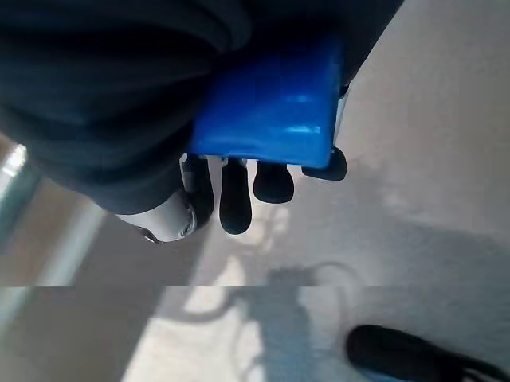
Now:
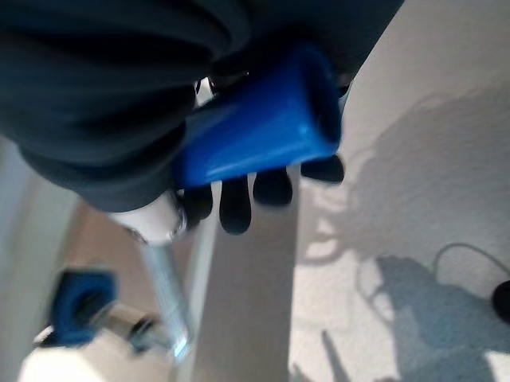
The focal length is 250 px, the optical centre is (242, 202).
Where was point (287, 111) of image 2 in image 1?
moved
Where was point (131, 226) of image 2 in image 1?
on the gripper
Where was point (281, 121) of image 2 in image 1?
moved
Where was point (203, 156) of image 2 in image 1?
on the gripper
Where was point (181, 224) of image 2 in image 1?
on the gripper
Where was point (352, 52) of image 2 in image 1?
on the gripper
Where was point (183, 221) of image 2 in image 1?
on the gripper
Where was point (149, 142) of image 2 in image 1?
on the gripper
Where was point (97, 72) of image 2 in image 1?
on the gripper
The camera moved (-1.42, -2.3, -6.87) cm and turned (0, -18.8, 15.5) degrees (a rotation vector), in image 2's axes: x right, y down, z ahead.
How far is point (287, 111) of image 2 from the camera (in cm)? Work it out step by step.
In image 1: it moved, so can't triangulate
Estimated depth ≈ 7.0 cm
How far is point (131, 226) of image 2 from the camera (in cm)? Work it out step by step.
In image 1: it moves with the camera, so can't triangulate
Estimated depth ≈ 9.9 cm
